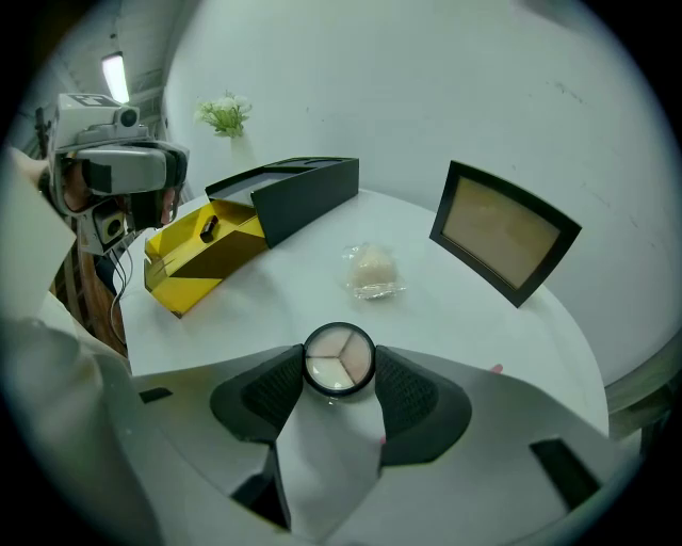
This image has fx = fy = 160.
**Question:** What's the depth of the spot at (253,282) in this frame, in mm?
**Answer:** 170 millimeters

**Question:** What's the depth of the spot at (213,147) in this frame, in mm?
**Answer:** 700 millimeters

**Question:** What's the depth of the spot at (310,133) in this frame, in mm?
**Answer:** 377 millimeters

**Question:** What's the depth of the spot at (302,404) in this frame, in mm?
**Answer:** 91 millimeters

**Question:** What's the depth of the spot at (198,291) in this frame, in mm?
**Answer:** 146 millimeters

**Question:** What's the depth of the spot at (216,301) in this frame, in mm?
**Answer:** 151 millimeters

